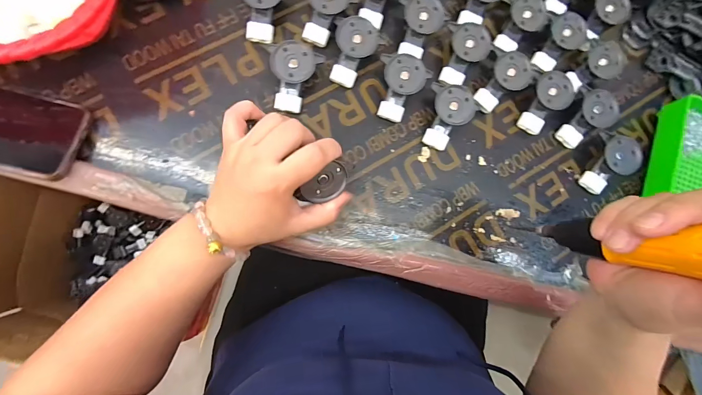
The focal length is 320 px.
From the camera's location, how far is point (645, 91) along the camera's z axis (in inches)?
15.84

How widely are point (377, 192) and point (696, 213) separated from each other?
0.786 feet

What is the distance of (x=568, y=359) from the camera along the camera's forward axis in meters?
0.30

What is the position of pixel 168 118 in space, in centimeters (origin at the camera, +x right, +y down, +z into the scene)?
(-18.9, -8.2, 33.0)

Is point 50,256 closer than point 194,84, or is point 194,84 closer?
point 194,84

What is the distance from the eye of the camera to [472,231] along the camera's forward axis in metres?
0.36

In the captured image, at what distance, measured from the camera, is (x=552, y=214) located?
37.5 cm

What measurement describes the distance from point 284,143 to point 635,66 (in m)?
0.45

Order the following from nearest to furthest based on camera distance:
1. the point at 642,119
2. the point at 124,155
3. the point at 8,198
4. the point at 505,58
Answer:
the point at 124,155 < the point at 505,58 < the point at 642,119 < the point at 8,198

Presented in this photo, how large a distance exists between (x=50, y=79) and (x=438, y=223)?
1.391ft

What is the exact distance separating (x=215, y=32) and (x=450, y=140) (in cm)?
28.6

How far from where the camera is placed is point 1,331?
504 millimetres

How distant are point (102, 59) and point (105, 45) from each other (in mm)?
14

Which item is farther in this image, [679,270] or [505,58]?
[505,58]

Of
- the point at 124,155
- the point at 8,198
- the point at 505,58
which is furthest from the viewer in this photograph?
the point at 8,198

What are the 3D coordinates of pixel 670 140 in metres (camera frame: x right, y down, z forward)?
(0.367, -0.066, 0.367)

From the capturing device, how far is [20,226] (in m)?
0.59

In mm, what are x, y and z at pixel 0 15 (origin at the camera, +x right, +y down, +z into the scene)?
(-318, -165, 290)

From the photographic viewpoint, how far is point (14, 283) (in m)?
0.59

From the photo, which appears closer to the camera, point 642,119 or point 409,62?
point 409,62

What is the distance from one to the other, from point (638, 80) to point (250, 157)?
48.0 cm

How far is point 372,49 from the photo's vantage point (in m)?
0.34

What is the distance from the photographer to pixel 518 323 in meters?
0.86
